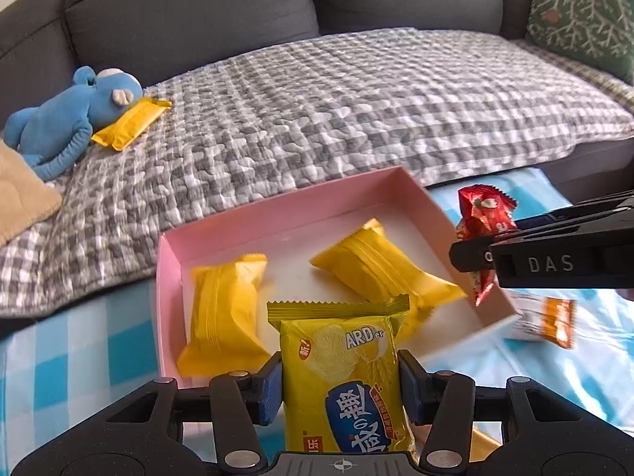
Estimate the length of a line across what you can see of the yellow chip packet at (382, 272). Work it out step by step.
True span: about 9.2 cm
Edge pixels: (343, 238), (430, 314)
Span in pixels = sqrt((430 - 343)^2 + (314 - 238)^2) = 116 px
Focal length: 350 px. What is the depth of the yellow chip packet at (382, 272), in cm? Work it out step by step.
Distance from the camera = focal length * true span / span in pixels = 350 * 9.2 / 116 = 27.8 cm
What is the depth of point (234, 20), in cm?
56.4
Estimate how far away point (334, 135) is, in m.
0.35
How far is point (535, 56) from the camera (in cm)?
72.0
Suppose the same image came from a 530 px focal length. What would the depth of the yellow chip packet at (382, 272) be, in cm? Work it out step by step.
Distance from the camera = focal length * true span / span in pixels = 530 * 9.2 / 116 = 42.0 cm
